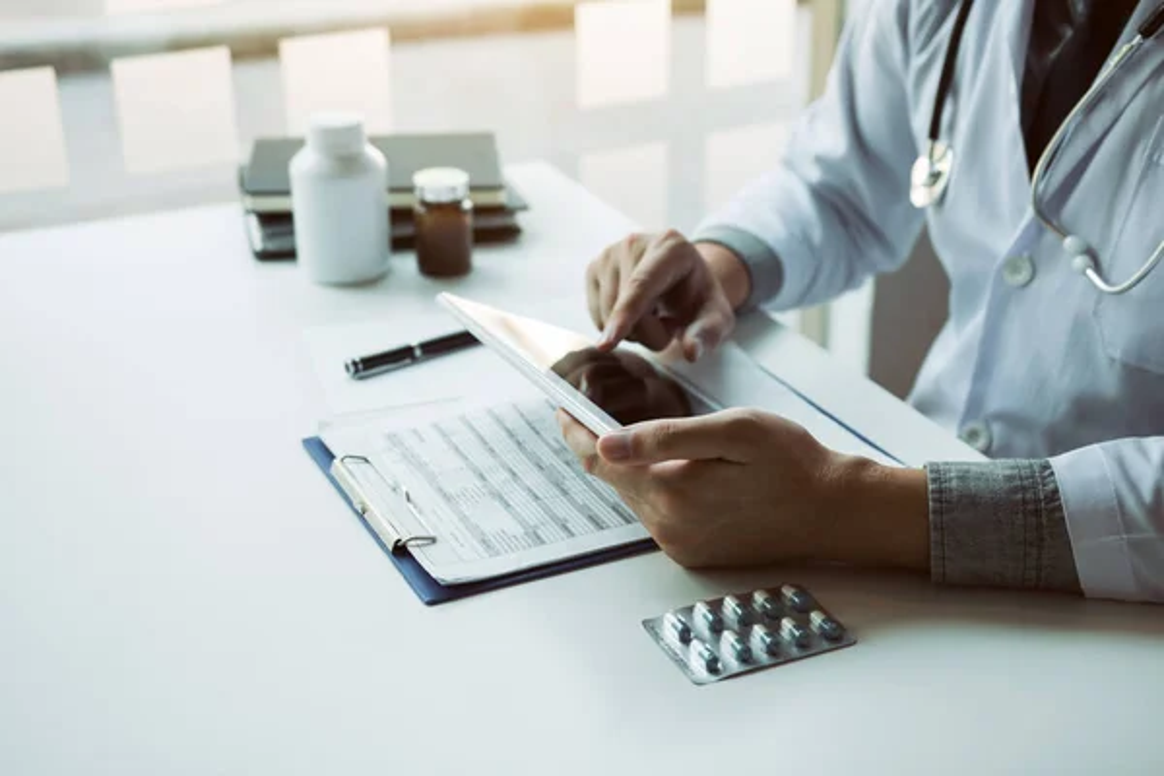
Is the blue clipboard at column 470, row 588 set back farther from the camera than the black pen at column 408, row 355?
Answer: no
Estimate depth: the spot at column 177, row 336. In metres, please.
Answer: 1.393 metres
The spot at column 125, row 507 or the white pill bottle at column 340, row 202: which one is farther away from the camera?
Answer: the white pill bottle at column 340, row 202
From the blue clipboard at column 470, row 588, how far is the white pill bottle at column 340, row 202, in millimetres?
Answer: 437 millimetres
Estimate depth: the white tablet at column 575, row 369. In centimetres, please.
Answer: 126.9 centimetres
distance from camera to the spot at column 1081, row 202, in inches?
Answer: 50.1 inches
